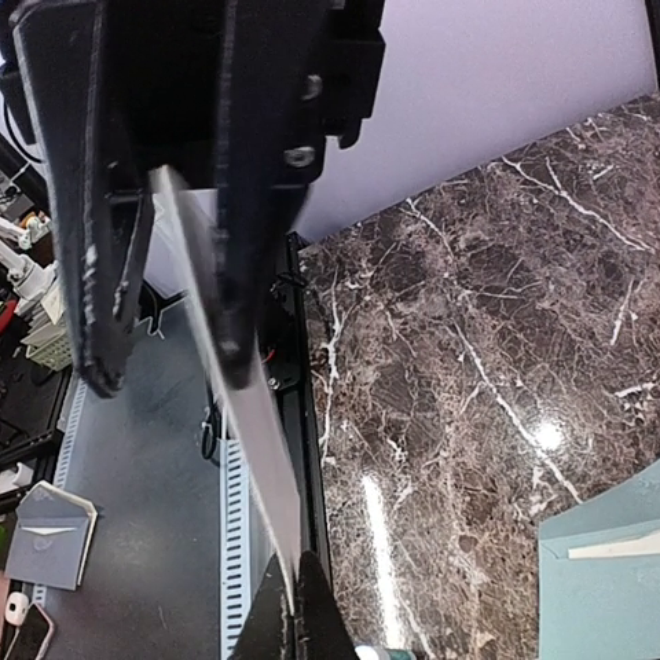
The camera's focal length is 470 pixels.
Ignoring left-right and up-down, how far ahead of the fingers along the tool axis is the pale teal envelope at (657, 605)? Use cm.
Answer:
6.2
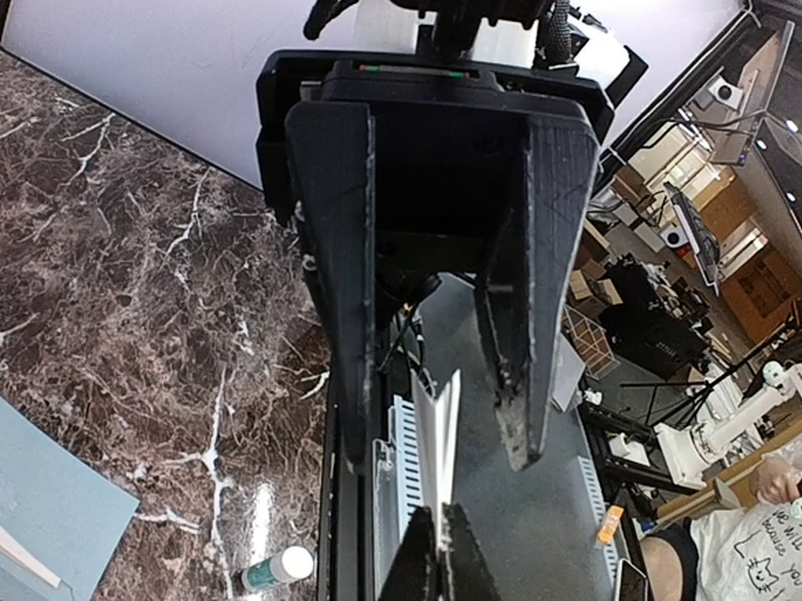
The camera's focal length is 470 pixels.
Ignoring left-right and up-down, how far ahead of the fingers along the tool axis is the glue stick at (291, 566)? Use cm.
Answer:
9.7
